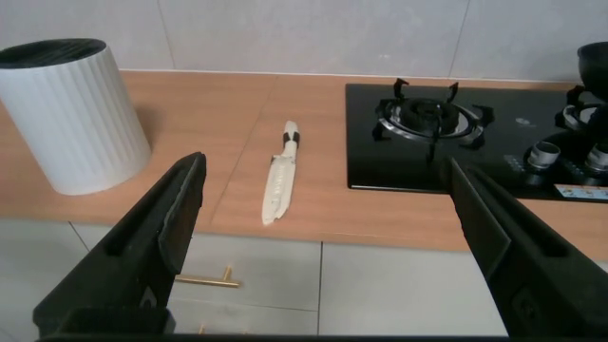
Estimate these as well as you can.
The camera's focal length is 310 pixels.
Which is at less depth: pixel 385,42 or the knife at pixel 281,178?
knife at pixel 281,178
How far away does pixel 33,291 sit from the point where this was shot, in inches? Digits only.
28.2
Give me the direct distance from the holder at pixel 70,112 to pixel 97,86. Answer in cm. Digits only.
4.9
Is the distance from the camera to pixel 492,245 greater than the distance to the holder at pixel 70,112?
No.
